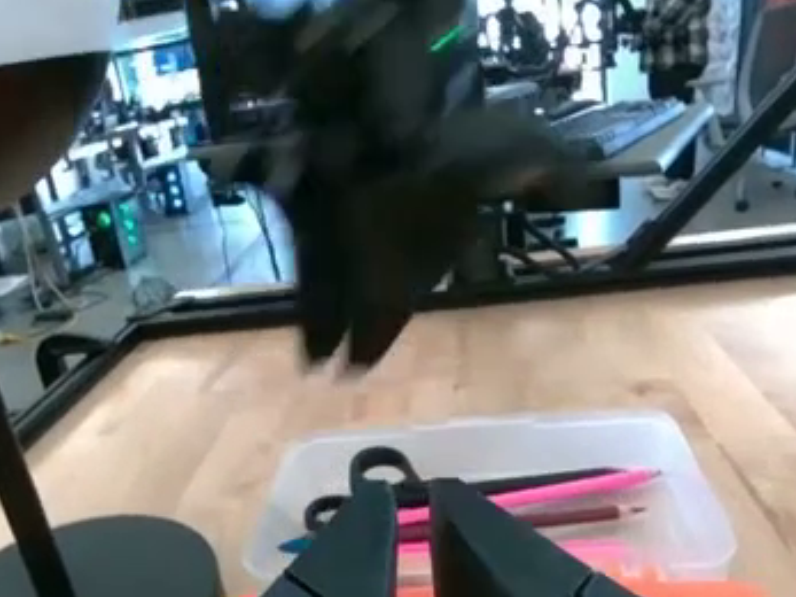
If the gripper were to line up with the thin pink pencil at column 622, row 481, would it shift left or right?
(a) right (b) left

a

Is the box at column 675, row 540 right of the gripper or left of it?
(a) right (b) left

a

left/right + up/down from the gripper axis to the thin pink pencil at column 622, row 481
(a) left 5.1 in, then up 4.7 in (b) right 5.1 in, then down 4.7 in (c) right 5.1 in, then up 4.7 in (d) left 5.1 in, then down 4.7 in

b

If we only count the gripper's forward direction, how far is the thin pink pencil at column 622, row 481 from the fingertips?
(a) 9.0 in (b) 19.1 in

a

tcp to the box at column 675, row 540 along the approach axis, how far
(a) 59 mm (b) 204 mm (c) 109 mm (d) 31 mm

b

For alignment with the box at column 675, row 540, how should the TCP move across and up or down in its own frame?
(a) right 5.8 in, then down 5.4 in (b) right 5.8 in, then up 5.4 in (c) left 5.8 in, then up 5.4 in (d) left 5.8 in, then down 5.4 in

a

